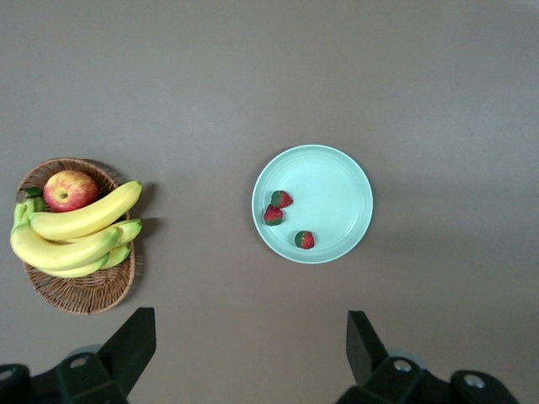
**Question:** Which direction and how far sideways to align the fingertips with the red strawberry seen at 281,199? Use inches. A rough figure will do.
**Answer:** Right: 1 in.

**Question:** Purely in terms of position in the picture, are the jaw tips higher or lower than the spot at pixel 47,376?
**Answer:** Higher.

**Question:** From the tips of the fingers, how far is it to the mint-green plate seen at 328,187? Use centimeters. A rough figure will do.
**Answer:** 41 cm.

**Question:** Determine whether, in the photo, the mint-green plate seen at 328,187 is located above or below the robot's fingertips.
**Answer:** Above.

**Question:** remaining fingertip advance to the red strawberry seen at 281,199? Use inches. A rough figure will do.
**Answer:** 15 in.

